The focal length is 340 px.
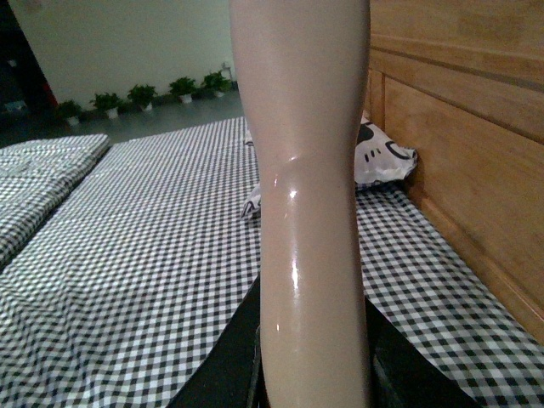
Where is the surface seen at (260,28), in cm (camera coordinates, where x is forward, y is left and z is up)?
(9.0, 0.3, 4.8)

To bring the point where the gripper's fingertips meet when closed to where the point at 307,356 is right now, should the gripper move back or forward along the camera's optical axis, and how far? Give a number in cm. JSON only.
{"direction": "back", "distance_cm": 3.5}

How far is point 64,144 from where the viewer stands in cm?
152.4

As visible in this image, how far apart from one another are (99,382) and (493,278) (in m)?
0.634

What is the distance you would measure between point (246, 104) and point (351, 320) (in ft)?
0.203

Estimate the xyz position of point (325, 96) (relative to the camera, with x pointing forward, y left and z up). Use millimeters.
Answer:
(84, -13, 28)

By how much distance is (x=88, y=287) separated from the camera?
27.81 inches

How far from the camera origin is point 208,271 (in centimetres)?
69.3

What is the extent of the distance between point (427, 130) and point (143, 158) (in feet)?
3.622

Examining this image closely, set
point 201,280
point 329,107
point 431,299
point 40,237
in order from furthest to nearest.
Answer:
1. point 40,237
2. point 201,280
3. point 431,299
4. point 329,107

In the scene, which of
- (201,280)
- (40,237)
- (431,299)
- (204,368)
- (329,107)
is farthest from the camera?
(40,237)

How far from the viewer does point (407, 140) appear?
76.2 centimetres

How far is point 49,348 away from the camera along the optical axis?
1.900 ft

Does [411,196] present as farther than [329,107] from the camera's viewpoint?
Yes

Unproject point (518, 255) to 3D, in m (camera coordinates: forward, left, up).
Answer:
(0.475, -0.348, -0.067)

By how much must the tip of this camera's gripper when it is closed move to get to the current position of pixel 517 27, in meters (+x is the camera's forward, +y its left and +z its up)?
(0.307, -0.290, 0.242)

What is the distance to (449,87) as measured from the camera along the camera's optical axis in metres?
0.568

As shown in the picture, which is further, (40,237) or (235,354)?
(40,237)

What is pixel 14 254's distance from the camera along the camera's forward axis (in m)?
0.879

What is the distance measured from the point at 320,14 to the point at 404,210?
72.7 cm

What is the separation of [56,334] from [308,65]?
70.5 cm

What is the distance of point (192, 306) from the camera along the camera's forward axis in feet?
2.022

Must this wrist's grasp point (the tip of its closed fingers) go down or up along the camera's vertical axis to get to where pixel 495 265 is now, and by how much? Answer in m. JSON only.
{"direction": "down", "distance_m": 0.068}

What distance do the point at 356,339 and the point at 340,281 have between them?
0.47 inches

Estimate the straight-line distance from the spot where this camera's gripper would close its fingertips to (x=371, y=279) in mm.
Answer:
529

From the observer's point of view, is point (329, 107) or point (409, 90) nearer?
point (329, 107)

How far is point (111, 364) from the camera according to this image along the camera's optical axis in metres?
0.535
